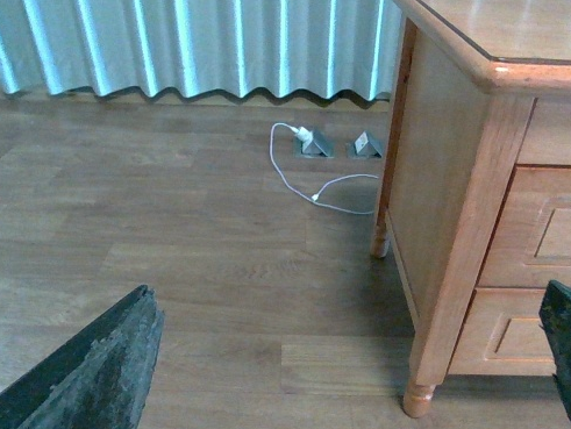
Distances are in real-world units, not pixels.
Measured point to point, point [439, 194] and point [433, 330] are 160 millimetres apart.
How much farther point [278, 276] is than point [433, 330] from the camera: 381 millimetres.
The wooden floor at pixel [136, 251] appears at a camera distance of 977 millimetres.
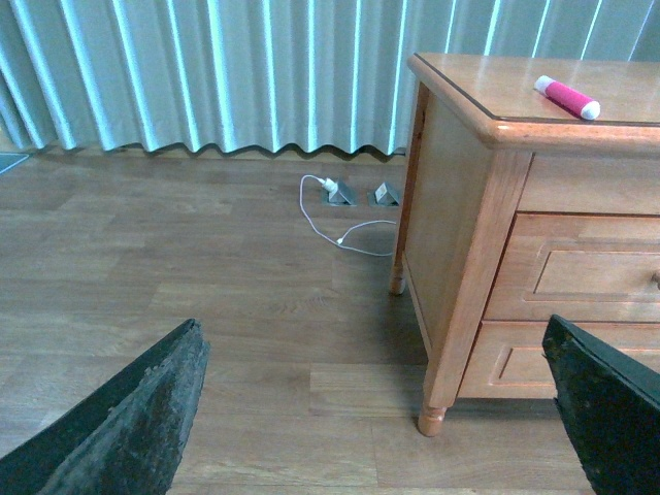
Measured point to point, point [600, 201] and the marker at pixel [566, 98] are 108 millimetres apart.
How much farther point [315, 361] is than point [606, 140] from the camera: 438 millimetres.
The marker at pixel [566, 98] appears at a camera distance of 392 millimetres.
